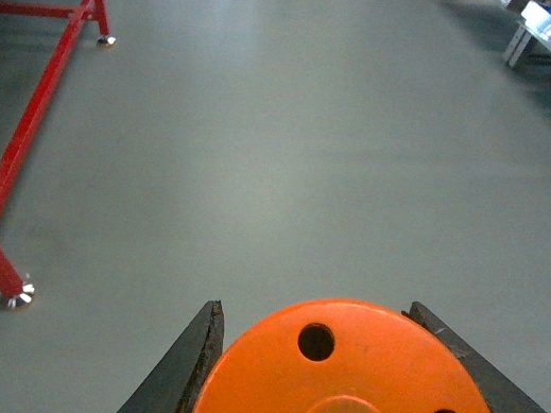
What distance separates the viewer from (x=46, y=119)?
62.73 inches

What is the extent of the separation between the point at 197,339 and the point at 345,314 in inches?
1.23

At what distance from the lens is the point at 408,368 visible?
2.53 inches

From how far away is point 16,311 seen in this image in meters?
1.054

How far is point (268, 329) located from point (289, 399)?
0.011 m

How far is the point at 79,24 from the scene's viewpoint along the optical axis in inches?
72.83

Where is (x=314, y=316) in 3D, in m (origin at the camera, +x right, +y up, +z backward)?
(0.006, -0.017, -0.067)

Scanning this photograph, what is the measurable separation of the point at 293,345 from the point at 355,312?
0.011 metres

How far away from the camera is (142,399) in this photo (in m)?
0.067

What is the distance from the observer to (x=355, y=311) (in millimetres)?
67

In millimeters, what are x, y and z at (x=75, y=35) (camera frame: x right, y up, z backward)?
(-839, 718, -1797)

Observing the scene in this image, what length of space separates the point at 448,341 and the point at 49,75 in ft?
5.768

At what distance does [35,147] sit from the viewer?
1481 millimetres

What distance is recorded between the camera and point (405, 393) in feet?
0.206

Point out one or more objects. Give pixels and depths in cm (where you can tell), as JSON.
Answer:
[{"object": "orange cap", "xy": [343, 389], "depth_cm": 6.3}, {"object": "floor", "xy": [295, 140]}]
